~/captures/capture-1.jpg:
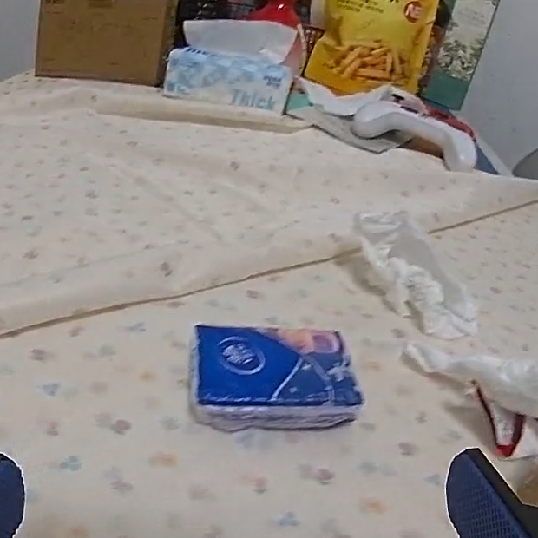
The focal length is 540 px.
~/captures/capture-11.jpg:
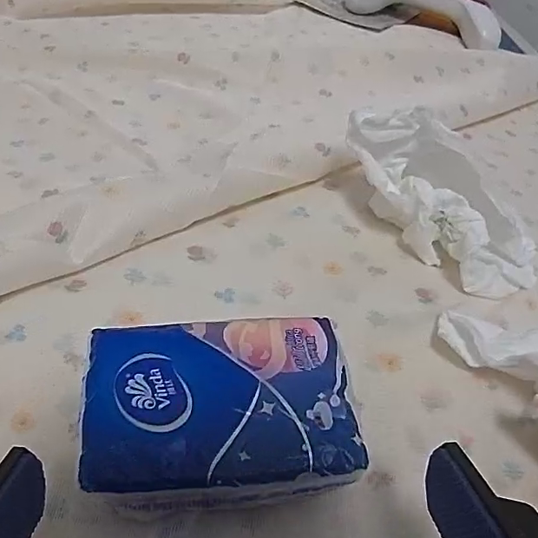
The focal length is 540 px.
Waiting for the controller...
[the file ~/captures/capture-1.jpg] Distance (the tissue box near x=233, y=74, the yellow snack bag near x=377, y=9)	35.6 cm
